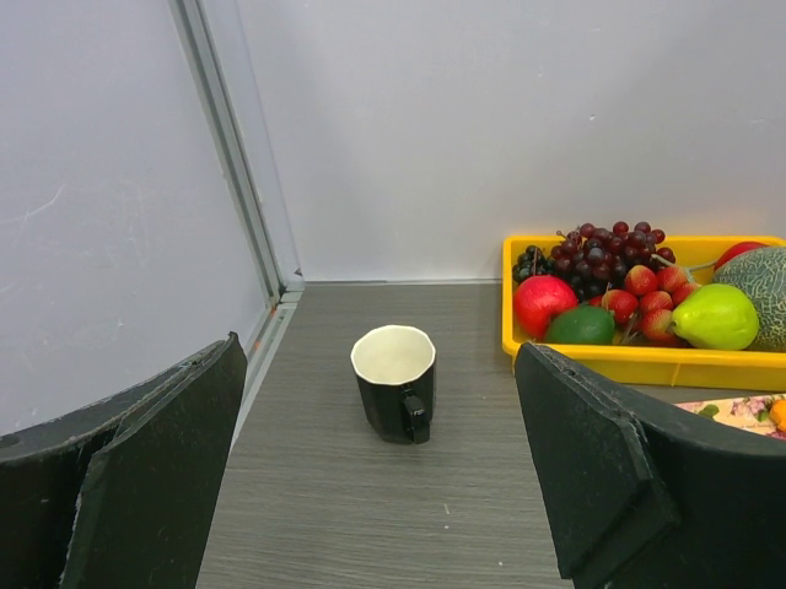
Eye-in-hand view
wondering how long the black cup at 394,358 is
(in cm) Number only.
11.9
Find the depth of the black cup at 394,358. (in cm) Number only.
51.2
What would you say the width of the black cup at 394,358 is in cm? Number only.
7.3
